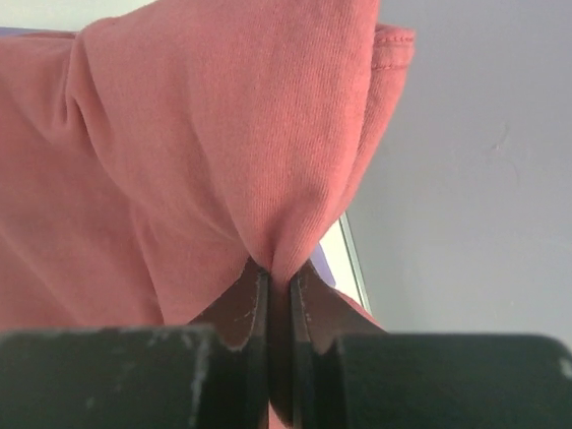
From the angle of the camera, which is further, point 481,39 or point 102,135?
point 481,39

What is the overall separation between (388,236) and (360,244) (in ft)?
0.135

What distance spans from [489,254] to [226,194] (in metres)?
0.288

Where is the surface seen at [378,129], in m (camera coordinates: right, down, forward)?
(0.027, -0.025, 0.113)

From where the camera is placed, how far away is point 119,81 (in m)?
0.136

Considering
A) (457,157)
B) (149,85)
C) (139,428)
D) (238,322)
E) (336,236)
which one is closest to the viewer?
(139,428)

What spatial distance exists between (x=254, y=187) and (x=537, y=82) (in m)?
0.248

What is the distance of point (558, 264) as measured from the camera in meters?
0.291

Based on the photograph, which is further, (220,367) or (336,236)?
(336,236)

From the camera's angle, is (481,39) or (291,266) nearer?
(291,266)

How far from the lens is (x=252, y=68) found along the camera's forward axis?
10.3cm

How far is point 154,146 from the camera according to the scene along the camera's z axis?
136mm

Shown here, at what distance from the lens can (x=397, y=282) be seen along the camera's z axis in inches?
16.19

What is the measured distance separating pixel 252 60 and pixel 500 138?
0.826ft

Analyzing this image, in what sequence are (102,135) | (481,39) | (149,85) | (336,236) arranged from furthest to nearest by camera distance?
1. (336,236)
2. (481,39)
3. (102,135)
4. (149,85)

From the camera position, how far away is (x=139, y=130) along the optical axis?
13.8cm

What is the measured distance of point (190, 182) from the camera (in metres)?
0.133

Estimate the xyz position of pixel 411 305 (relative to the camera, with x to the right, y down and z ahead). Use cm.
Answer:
(13.0, 9.4, 40.9)

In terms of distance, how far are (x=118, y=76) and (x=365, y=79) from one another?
0.088 metres

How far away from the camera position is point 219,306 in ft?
0.294

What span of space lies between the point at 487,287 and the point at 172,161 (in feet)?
1.009

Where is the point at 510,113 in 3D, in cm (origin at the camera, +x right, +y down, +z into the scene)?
(16.0, -7.2, 27.8)

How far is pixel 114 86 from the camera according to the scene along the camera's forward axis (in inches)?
5.45
